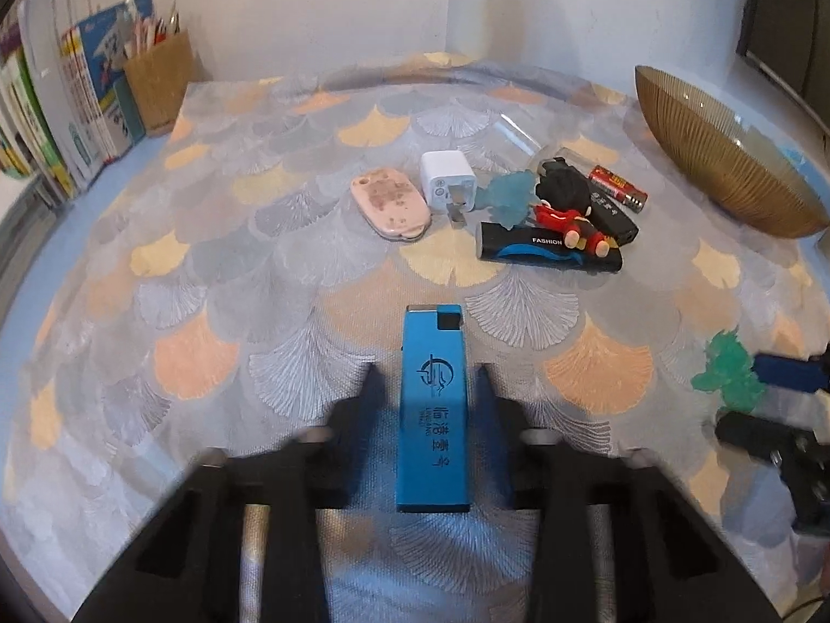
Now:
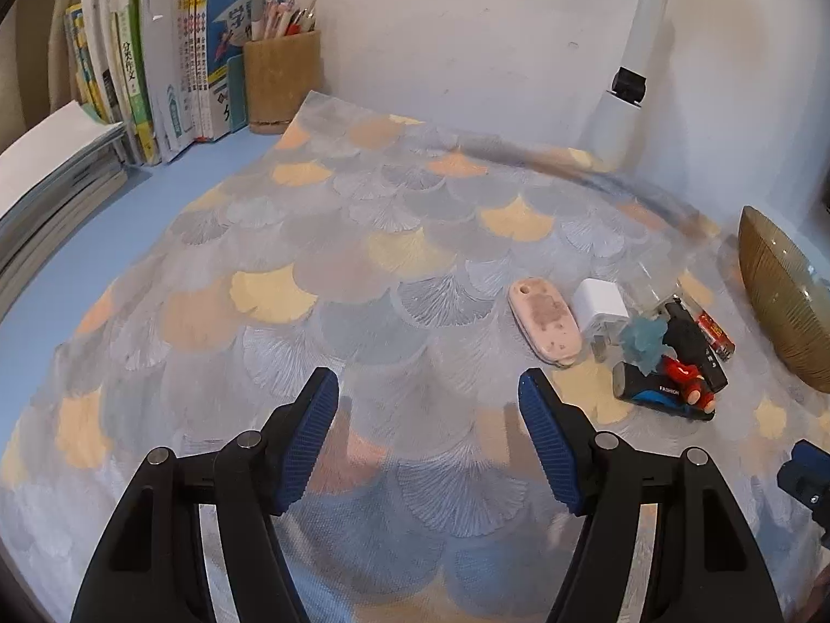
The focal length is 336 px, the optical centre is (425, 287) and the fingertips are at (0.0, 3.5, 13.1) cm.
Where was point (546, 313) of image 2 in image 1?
[385, 195]
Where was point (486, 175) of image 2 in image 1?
[346, 102]
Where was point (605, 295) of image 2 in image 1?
[445, 161]
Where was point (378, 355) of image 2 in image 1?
[234, 272]
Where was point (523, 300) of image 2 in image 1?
[362, 189]
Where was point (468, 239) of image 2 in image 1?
[323, 158]
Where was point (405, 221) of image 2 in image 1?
[267, 162]
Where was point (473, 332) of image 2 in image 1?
[316, 230]
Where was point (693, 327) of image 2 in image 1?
[569, 174]
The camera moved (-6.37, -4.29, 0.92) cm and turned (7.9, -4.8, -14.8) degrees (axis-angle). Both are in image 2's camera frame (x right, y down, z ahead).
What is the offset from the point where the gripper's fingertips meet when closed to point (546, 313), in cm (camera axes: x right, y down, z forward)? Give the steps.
In image 1: (385, 195)
Lens distortion: small
Without the rotation = (385, 195) rotated by (-7.9, 4.8, 14.8) degrees = (432, 240)
Shift in x = 432 - 546 = -114 px
Pixels from centre = 432 - 425 = 7 px
Depth = (focal length * move right - pixels from centre * move ahead) / shift = (336 * (-6.37) - 7 * 0.92) / (-114) = (-2140.32 - 6.44) / (-114) = -2146.76 / (-114) = 18.8 cm
Right of the camera ≈ 7.1 cm
Down from the camera ≈ 1.5 cm
From the fingertips = (right, down, depth) - fingertips = (7.1, 1.5, 18.8) - (0.0, 3.5, 13.1) = (7.1, -2.0, 5.7) cm
Between the fingers? no
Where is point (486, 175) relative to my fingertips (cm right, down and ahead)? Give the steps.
In image 1: (346, 102)
Lens distortion: too large to triangulate
Depth ≈ 28.8 cm
Right of the camera ≈ 5.5 cm
Down from the camera ≈ -10.0 cm
From the fingertips = (right, down, depth) - fingertips = (5.5, -10.0, 28.8) - (0.0, 3.5, 13.1) = (5.5, -13.5, 15.7) cm
Between the fingers? no
